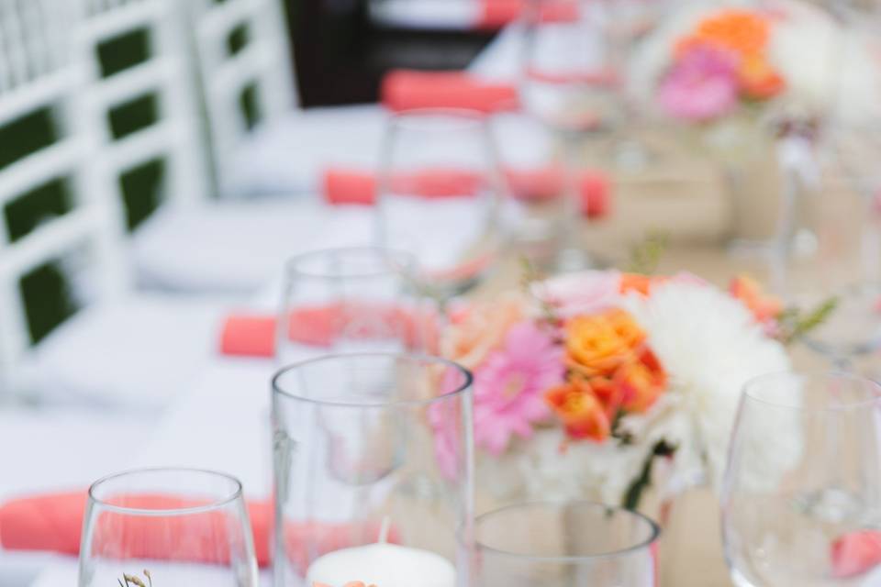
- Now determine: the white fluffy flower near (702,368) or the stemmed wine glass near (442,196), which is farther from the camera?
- The stemmed wine glass
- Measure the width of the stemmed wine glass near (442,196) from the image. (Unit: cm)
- 10.0 centimeters
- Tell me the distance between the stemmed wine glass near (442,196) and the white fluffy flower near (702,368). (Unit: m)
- 0.494 meters
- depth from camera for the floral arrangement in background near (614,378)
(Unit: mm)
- 1230 millimeters
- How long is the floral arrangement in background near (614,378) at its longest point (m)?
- 0.238 meters
